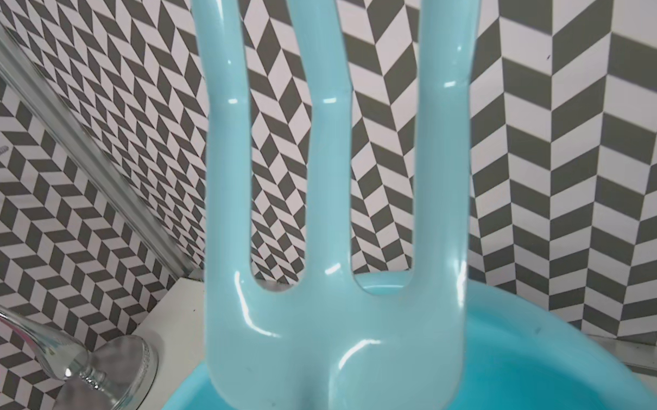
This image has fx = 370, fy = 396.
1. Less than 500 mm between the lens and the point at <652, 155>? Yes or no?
yes
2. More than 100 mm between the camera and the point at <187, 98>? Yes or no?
yes
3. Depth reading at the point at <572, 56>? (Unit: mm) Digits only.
211
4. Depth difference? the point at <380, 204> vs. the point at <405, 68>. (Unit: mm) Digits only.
78
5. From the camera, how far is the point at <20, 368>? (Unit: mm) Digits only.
444
